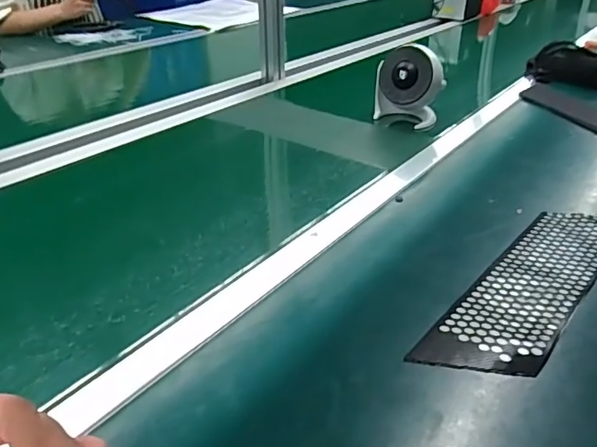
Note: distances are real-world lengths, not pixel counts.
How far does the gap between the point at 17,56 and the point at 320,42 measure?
40.63 inches

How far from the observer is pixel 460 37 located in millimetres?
1873

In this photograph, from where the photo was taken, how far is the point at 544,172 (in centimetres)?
82.4

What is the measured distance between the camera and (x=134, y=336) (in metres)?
0.513

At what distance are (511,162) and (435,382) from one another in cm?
52.3

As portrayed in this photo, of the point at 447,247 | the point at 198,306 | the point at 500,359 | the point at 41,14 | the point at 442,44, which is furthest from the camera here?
the point at 442,44

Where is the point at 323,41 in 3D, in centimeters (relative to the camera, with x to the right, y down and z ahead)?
(9.6, -69.3, 202.2)

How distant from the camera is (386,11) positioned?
1.931 metres

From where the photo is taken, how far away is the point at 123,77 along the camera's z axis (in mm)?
1861

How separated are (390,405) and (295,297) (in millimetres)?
151

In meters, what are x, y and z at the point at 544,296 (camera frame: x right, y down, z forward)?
(0.257, 0.076, 0.540)

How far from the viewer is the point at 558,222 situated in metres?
0.664

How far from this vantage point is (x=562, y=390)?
45.6cm

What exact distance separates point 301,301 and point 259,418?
5.13 inches

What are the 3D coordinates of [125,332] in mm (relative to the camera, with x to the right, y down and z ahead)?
(-162, 103, 514)

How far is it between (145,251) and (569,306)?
46.3cm

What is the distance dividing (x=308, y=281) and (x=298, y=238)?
92mm

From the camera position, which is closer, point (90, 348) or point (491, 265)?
point (90, 348)

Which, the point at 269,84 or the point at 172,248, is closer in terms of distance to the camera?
the point at 172,248

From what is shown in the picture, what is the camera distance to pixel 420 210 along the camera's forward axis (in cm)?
69.4

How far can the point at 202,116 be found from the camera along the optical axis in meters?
1.013

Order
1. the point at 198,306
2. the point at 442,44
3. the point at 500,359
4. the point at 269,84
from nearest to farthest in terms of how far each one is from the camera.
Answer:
1. the point at 500,359
2. the point at 198,306
3. the point at 269,84
4. the point at 442,44

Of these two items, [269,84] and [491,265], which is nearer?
[491,265]
